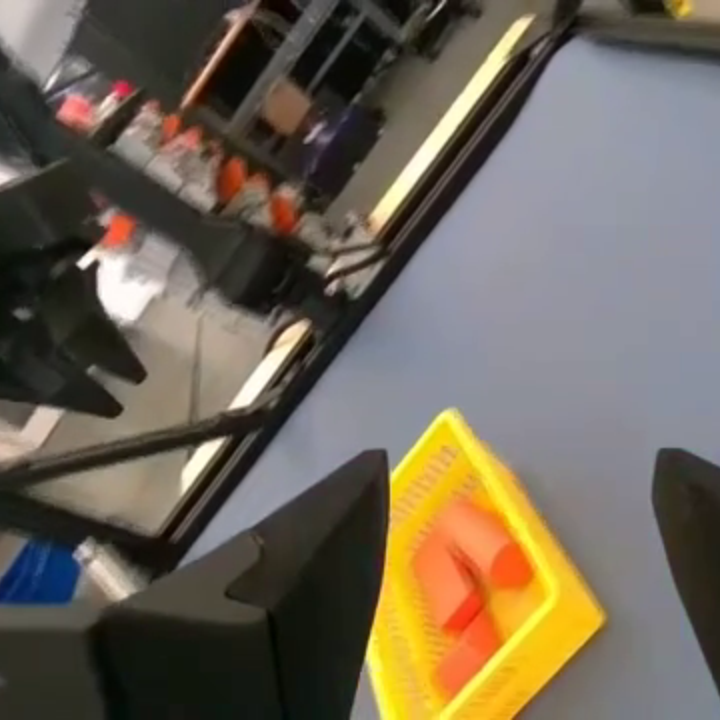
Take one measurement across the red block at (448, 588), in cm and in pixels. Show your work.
Physical span ≈ 6.0 cm
Edge pixels: (429, 536), (463, 628)
Apparent span = √((463 − 429)² + (628 − 536)²) = 98 px
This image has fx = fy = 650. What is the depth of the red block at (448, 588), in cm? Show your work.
Distance = focal length × physical span / apparent span = 650 × 6.0 / 98 = 39.8 cm
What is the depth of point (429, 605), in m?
0.376
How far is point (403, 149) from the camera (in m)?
3.397
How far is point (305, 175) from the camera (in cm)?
352.9
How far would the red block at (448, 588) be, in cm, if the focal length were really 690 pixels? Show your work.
Distance = focal length × physical span / apparent span = 690 × 6.0 / 98 = 42.2 cm
